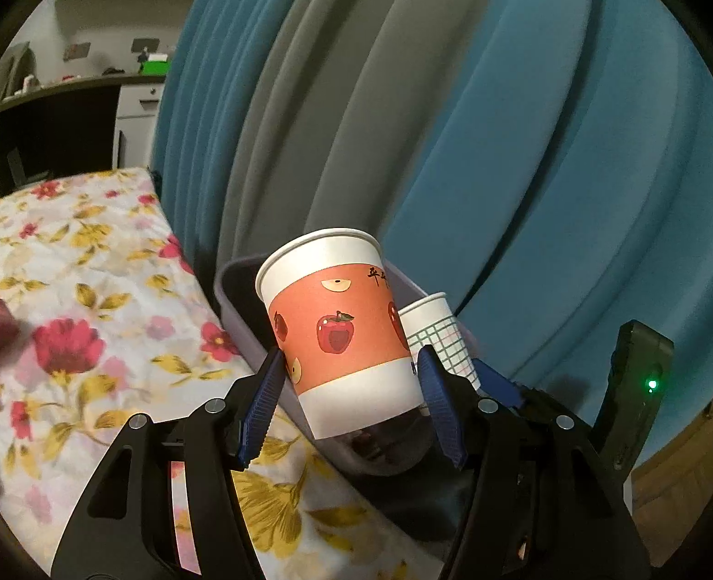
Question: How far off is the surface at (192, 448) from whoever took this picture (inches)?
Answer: It's 2.1 inches away.

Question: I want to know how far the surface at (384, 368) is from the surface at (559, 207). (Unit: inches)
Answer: 10.4 inches

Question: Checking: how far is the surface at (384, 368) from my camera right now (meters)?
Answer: Somewhere near 0.101 meters.

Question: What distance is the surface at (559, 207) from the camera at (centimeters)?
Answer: Estimated at 22.7 centimeters.

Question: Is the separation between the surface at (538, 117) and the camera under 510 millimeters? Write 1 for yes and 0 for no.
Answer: 1

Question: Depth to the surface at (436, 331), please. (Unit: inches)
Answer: Its depth is about 7.2 inches.

